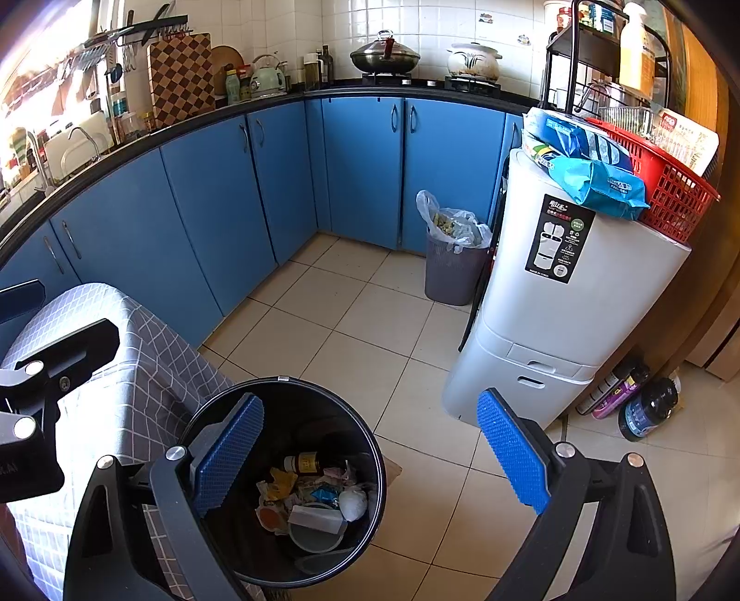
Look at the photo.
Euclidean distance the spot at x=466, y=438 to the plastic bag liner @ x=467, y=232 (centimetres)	68.7
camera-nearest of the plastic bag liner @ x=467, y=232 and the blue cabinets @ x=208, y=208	blue cabinets
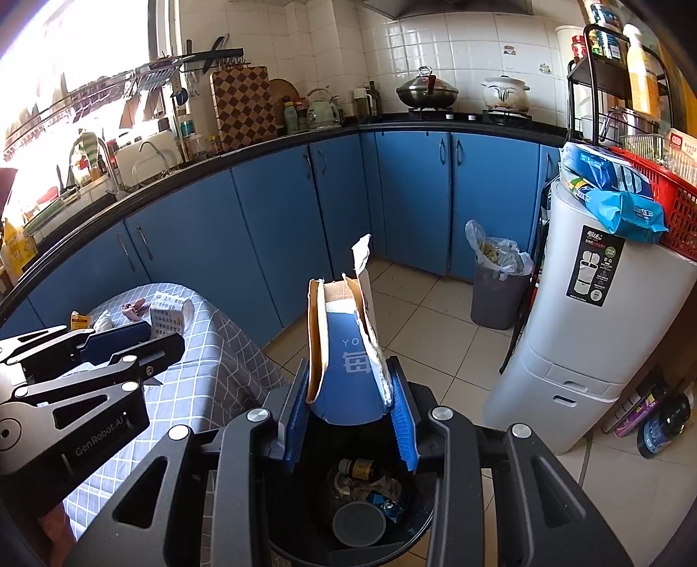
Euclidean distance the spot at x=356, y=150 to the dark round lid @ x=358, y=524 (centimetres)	136.9
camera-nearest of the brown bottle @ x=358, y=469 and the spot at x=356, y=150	brown bottle @ x=358, y=469
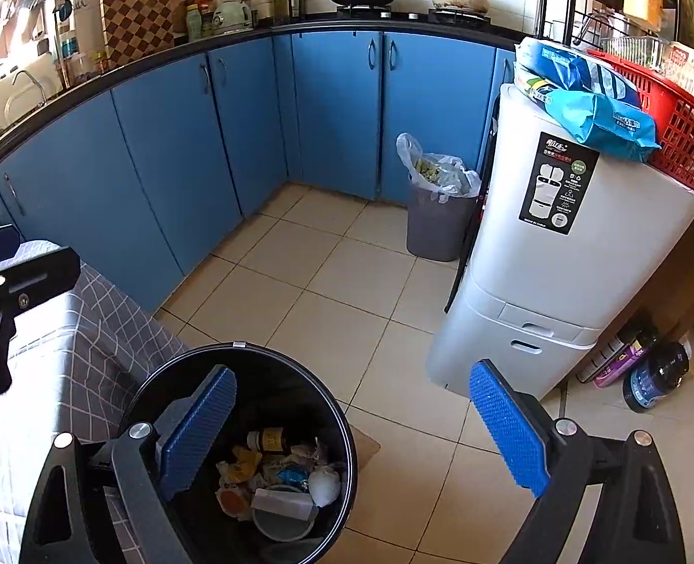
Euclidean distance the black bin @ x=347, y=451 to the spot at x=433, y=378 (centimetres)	65.1
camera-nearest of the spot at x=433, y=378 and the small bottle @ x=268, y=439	small bottle @ x=268, y=439
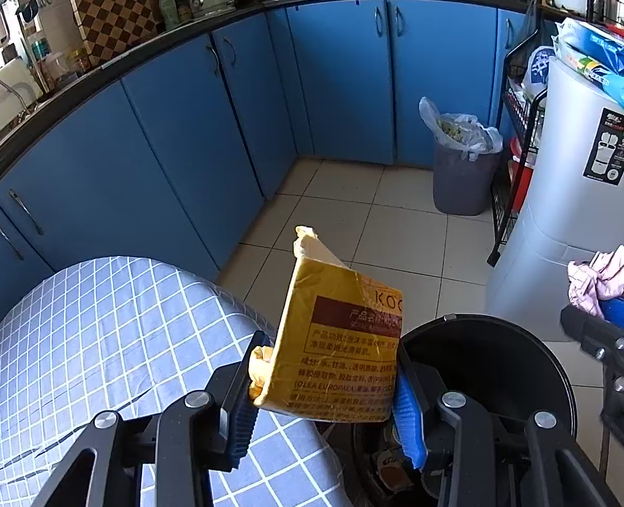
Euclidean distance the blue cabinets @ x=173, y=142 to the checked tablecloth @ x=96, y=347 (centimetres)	65.3
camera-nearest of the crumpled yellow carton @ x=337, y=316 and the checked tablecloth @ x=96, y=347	crumpled yellow carton
